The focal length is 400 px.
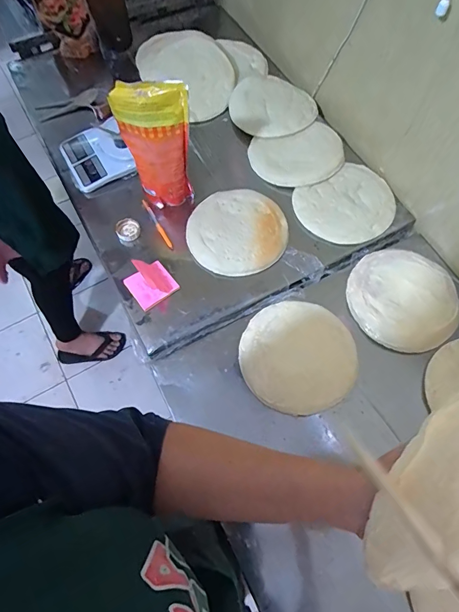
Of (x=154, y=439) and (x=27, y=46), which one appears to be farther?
(x=27, y=46)

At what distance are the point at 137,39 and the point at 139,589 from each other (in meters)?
1.202

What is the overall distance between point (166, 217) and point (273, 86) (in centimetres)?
41.4

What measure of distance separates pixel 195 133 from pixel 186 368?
57.6 cm

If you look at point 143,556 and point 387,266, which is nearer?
point 143,556

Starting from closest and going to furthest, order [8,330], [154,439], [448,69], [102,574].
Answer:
[102,574] < [154,439] < [448,69] < [8,330]

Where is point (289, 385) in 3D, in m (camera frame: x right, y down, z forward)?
(0.098, 0.130, 0.652)

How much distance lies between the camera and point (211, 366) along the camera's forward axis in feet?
2.276

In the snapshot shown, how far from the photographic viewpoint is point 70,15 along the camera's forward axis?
95.0 cm

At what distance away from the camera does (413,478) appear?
0.887 feet

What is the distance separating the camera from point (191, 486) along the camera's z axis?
1.112ft

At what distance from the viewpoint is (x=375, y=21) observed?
0.707 metres

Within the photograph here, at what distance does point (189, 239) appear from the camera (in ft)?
2.537

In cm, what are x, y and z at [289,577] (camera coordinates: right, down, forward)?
(8.6, 39.1, 57.3)

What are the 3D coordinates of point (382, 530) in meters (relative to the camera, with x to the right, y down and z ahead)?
(0.110, 0.161, 0.285)

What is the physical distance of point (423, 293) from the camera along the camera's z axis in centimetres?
71.4

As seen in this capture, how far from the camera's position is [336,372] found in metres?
0.642

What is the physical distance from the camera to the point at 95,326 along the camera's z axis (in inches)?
60.79

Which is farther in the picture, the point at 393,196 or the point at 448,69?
the point at 393,196

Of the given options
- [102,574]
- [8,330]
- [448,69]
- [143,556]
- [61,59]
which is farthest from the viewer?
[8,330]

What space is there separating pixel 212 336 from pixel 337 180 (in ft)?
1.390

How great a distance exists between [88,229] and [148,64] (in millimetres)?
454

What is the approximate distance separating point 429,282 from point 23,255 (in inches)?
38.43
